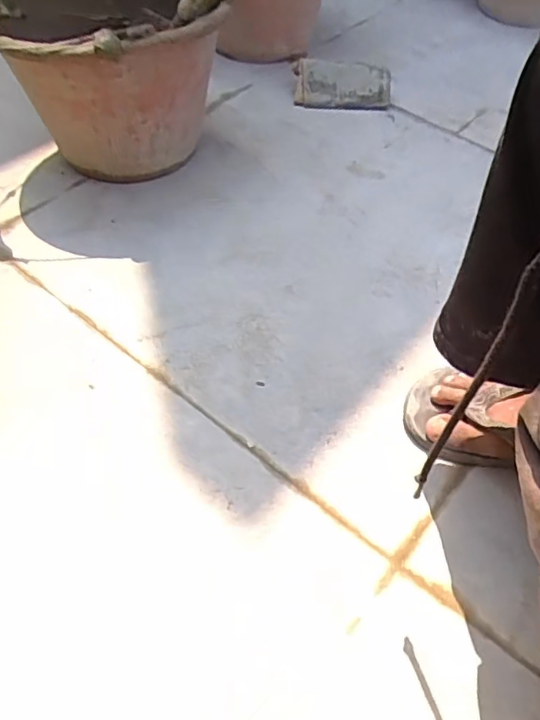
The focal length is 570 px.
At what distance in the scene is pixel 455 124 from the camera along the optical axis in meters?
0.88

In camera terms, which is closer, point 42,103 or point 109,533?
point 109,533

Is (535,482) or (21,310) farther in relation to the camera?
(21,310)

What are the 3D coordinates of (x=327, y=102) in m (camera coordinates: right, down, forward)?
(0.088, -0.394, 0.876)

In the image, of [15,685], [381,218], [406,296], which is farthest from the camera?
[381,218]

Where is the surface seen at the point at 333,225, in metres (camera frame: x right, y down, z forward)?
(0.081, -0.171, 0.728)

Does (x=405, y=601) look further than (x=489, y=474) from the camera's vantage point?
No

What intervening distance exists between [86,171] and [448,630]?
690 millimetres

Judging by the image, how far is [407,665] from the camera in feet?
1.44

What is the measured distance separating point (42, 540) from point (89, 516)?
0.136ft

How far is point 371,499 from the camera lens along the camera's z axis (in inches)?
20.44

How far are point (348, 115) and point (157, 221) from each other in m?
0.36

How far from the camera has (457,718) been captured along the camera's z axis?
0.42 meters

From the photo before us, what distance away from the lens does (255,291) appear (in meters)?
0.66

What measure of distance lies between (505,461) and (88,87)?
1.929 ft

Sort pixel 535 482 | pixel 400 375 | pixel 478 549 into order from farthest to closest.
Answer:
pixel 400 375 → pixel 478 549 → pixel 535 482

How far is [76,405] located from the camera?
573 millimetres

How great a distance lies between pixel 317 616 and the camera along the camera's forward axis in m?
0.46

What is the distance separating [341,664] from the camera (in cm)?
44.1

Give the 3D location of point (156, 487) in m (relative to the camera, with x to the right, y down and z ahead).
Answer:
(-0.102, 0.114, 0.521)

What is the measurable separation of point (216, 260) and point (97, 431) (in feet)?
0.81

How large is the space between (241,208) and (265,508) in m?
0.40

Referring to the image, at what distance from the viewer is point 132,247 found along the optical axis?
0.69 metres
